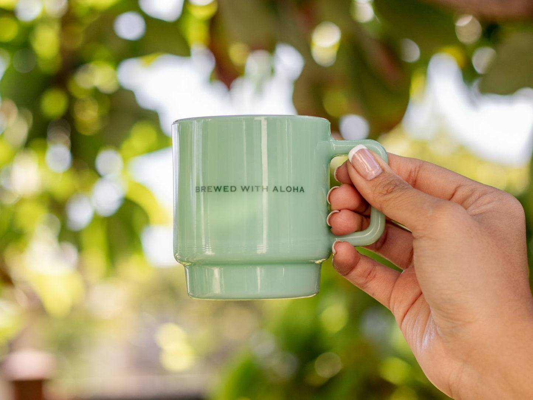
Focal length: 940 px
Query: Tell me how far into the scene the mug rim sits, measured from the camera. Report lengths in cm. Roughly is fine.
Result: approximately 48 centimeters
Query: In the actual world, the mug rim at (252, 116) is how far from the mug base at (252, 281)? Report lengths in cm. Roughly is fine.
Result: approximately 9 centimeters
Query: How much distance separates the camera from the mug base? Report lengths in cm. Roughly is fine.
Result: approximately 49 centimeters
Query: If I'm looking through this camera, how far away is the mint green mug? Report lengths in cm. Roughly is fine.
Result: approximately 48 centimeters
